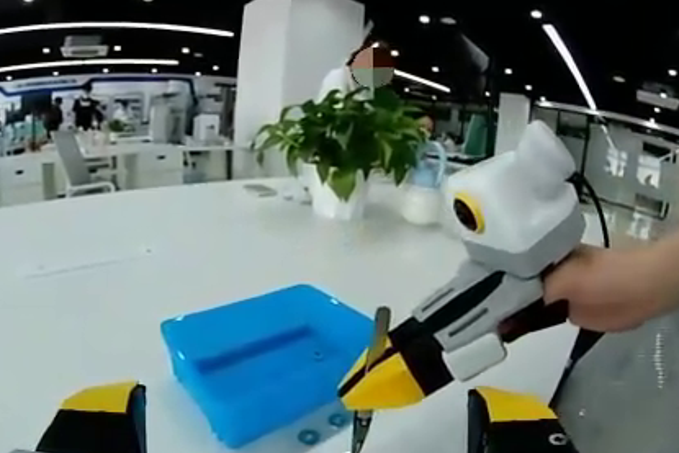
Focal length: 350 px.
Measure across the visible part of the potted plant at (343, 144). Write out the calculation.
True size: about 29.8 cm
Opposite edges: (304, 176), (400, 100)
Size in pixels = sqrt((400 - 304)^2 + (176 - 100)^2) = 122 px
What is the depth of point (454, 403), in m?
0.266
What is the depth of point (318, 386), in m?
0.253
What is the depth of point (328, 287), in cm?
49.0
